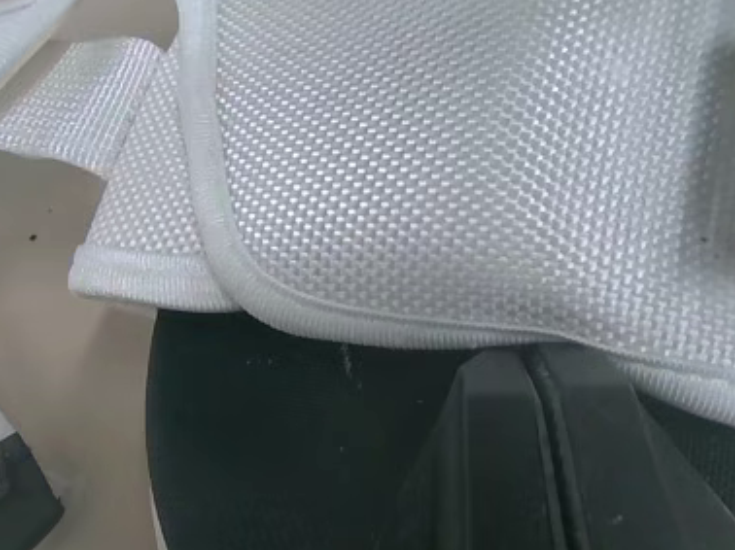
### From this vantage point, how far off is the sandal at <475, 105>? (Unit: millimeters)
Around 99 millimeters.

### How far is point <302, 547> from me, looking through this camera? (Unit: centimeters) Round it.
About 9 centimeters.

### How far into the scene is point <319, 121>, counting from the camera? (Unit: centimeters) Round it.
11 centimeters.

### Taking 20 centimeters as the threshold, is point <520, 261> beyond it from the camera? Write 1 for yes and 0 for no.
0

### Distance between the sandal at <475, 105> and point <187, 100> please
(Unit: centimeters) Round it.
Roughly 4 centimeters in a straight line.

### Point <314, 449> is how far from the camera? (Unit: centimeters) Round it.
Point <314, 449> sits about 10 centimeters away.

